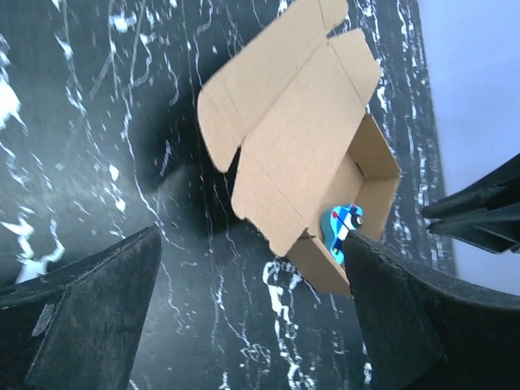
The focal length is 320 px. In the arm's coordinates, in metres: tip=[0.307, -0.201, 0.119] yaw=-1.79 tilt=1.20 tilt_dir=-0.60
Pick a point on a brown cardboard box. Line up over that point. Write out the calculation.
Brown cardboard box: pixel (288, 101)
Spot straight below the gripper: (149, 242)
Error right in the picture ≈ 0.086 m
Error up in the picture ≈ 0.117 m
Picture right, in the arm's axes = (cos(yaw), sin(yaw)) = (cos(-1.79), sin(-1.79)) = (-0.217, -0.976)
Picture up, in the arm's axes = (-sin(yaw), cos(yaw)) = (0.976, -0.217)
Move = error right × picture right + error up × picture up = 0.086 × (-0.217, -0.976) + 0.117 × (0.976, -0.217) = (0.096, -0.109) m
New position = tip + move = (0.307, -0.201) + (0.096, -0.109) = (0.403, -0.310) m
Length of the move = √(0.096² + (-0.109)²) = 0.145 m
Lined up before moving (within 0.02 m)? 0.145 ≥ 0.02, so no
